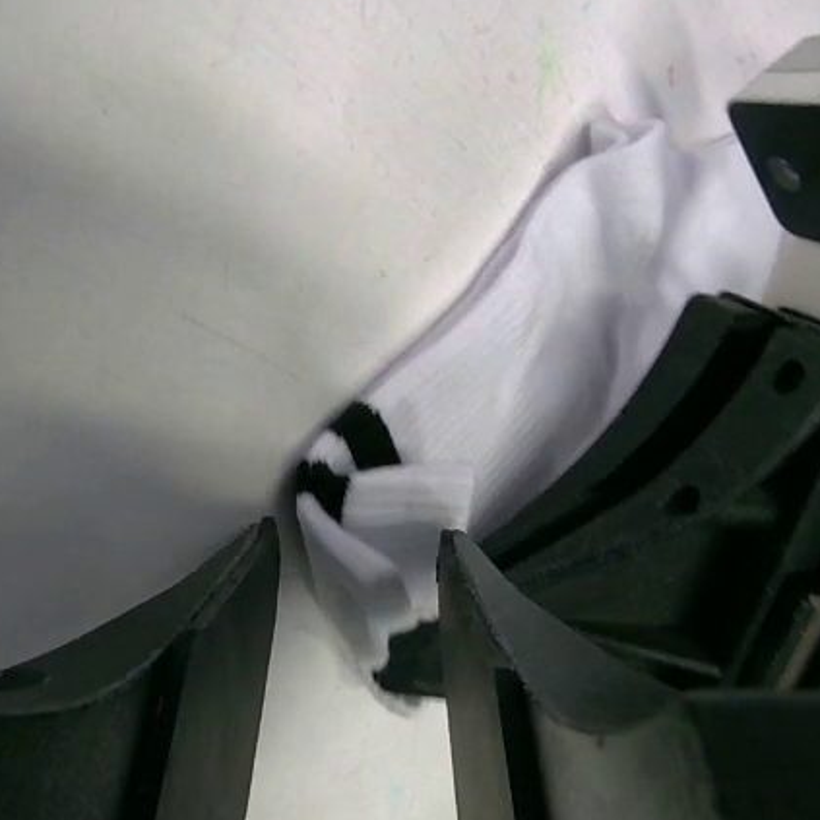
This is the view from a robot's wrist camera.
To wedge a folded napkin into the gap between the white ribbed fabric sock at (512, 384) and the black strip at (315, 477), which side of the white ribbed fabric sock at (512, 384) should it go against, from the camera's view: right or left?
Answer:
left
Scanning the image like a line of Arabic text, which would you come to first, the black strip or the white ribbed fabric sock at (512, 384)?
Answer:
the white ribbed fabric sock
